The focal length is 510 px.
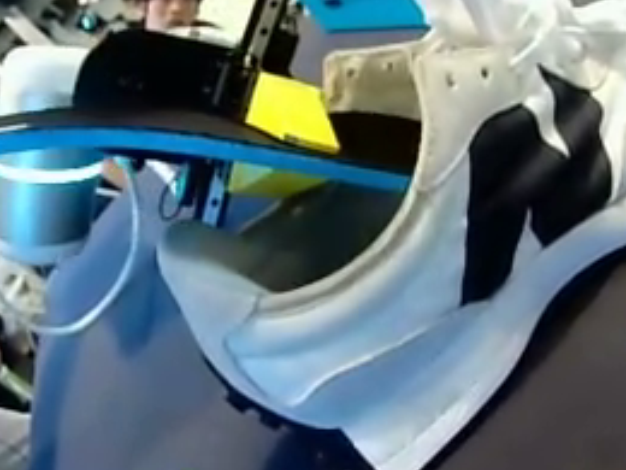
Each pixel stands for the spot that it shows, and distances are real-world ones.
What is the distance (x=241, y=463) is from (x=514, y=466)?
0.150 m

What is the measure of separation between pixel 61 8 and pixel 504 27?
7.223m

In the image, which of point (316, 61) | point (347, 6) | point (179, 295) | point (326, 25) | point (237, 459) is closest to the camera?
point (179, 295)

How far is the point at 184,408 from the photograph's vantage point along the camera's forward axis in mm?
320

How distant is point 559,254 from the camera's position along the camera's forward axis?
0.585ft

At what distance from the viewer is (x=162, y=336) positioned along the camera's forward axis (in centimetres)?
41.0

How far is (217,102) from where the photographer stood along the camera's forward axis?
0.241m

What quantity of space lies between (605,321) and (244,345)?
137mm

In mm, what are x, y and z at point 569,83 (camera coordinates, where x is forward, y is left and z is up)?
(176, -98, 63)

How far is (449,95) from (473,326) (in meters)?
0.081

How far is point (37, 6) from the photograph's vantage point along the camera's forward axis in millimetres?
5628

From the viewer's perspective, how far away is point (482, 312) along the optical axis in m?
0.171

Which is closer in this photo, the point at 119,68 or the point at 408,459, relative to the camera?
the point at 408,459

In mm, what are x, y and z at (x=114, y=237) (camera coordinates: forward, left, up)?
(731, 303, 4)

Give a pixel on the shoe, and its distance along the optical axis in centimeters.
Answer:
(499, 198), 16.0 centimeters

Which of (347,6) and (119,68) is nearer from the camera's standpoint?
(119,68)

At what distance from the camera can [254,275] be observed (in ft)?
0.522

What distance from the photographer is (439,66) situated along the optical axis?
150mm
